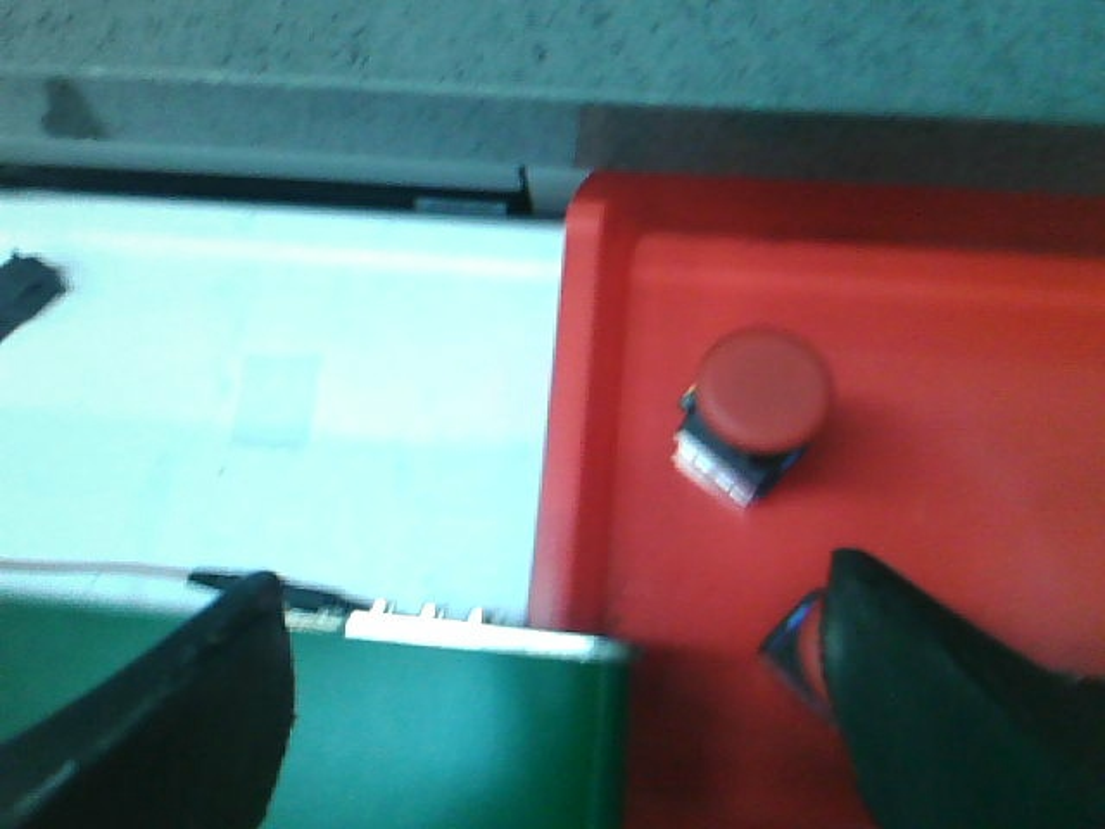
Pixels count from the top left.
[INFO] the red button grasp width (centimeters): 3.7
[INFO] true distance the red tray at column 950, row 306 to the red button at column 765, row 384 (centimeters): 12.3
